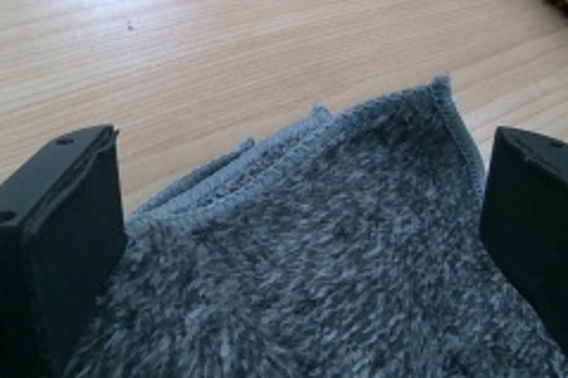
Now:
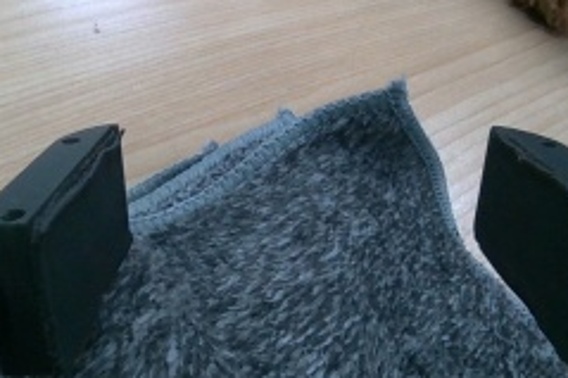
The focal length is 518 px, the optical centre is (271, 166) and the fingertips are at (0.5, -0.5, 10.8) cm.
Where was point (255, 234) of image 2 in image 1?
[295, 230]
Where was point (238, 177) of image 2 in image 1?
[278, 173]
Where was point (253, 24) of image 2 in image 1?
[284, 22]
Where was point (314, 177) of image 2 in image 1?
[354, 174]
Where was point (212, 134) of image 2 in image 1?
[248, 131]
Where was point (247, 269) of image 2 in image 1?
[289, 265]
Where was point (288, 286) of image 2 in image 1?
[331, 283]
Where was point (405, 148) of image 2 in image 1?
[445, 145]
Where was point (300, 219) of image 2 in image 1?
[341, 217]
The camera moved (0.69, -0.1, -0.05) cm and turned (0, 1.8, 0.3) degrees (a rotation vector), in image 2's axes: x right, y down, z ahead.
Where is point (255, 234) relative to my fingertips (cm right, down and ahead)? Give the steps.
Match in image 1: (295, 230)
Lens distortion: small
With the camera's turn undone = (295, 230) rotated by (0, -1.8, -0.3) degrees = (279, 230)
Disparity in x = 279 - 255 = 24 px
Pixels from centre = 279 - 271 = 8 px
Depth = (focal length * move right - pixels from centre * move ahead) / disparity = (518 * 0.69 - 8 * (-0.05)) / 24 = (357.42 - (-0.4)) / 24 = 357.82 / 24 = 14.9 cm
Right of the camera = (x - centre x) * depth / focal length = (255 - 271) * 14.9 / 518 = -0.5 cm
Down from the camera = (y - centre y) * depth / focal length = (234 - 166) * 14.9 / 518 = 2.0 cm
From the fingertips = (right, down, depth) - fingertips = (-0.5, 2.0, 14.9) - (0.5, -0.5, 10.8) = (-1.0, 2.5, 4.1) cm
Between the fingers? no
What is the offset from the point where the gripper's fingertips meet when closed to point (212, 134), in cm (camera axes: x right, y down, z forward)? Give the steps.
Match in image 1: (248, 131)
Lens distortion: small
With the camera's turn undone = (248, 131) rotated by (0, -1.8, -0.3) degrees = (231, 131)
Disparity in x = 231 - 212 = 19 px
Pixels from centre = 231 - 271 = -40 px
Depth = (focal length * move right - pixels from centre * move ahead) / disparity = (518 * 0.69 - (-40) * (-0.05)) / 19 = (357.42 - 2) / 19 = 355.42 / 19 = 18.7 cm
Right of the camera = (x - centre x) * depth / focal length = (212 - 271) * 18.7 / 518 = -2.1 cm
Down from the camera = (y - centre y) * depth / focal length = (134 - 166) * 18.7 / 518 = -1.2 cm
From the fingertips = (right, down, depth) - fingertips = (-2.1, -1.2, 18.7) - (0.5, -0.5, 10.8) = (-2.6, -0.7, 7.9) cm
Between the fingers? no
